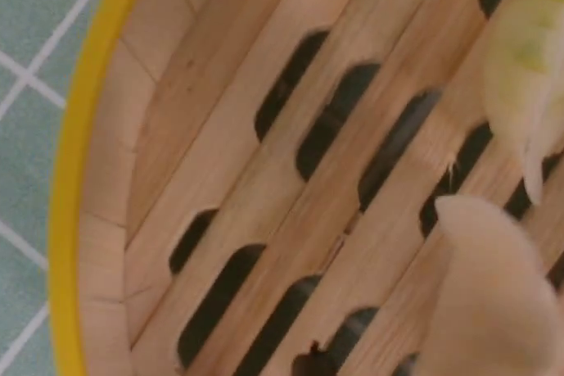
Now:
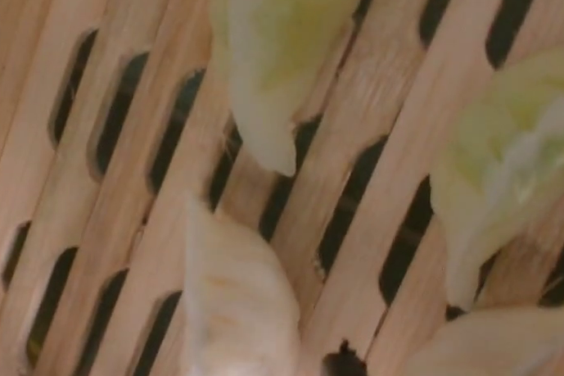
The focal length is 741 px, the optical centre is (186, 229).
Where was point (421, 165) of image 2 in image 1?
out of view
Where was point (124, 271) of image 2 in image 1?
[315, 277]
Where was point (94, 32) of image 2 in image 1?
[324, 32]
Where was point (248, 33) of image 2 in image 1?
[517, 61]
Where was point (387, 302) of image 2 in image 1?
out of view
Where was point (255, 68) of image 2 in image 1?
[517, 96]
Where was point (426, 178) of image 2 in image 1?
out of view
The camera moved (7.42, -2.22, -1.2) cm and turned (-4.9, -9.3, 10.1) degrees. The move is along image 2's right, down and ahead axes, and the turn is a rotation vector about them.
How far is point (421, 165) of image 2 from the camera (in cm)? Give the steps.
Same point in image 1: out of view, so can't triangulate
Depth ≈ 15.0 cm
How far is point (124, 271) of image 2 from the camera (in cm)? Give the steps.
Same point in image 1: (315, 277)
Lens distortion: small
Without the rotation = (315, 277) rotated by (4.9, 9.3, -10.1) degrees = (444, 179)
Parallax in x = 444 − 124 = 320 px
Pixels from centre = 444 − 186 = 258 px
Depth = (focal length × move right − pixels from centre × move ahead) ÷ parallax = (741 × 7.42 − 258 × (-1.2)) ÷ 320 = (5498.22 − (-309.6)) ÷ 320 = 5807.82 ÷ 320 = 18.1 cm
